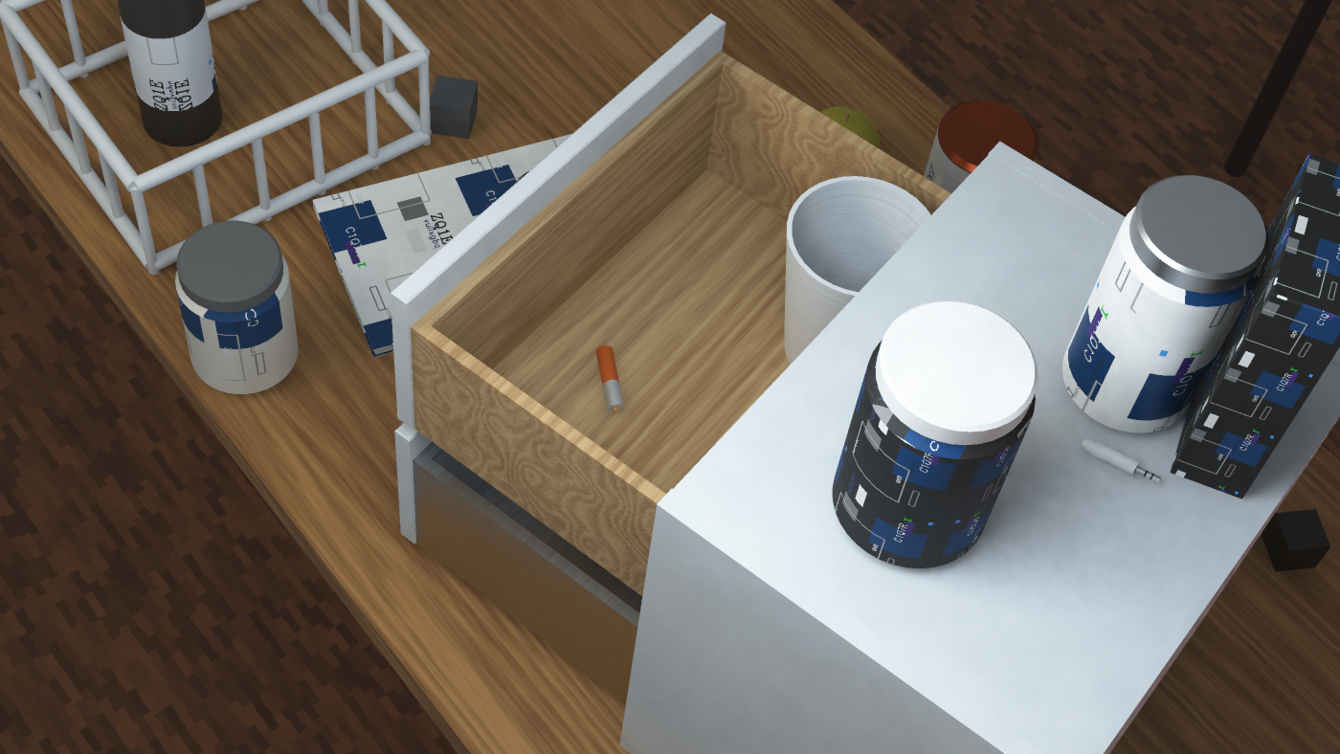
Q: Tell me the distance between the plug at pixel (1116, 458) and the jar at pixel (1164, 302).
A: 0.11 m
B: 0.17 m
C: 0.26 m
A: A
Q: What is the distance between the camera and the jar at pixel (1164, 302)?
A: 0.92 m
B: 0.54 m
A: A
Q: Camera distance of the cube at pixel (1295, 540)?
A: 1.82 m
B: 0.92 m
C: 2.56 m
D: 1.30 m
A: D
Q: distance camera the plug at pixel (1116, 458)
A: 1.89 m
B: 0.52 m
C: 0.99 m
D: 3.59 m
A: C
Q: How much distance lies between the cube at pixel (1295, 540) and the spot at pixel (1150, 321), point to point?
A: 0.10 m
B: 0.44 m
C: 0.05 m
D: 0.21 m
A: B
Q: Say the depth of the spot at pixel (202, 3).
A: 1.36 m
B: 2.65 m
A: A
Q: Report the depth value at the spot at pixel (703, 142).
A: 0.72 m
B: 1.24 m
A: B
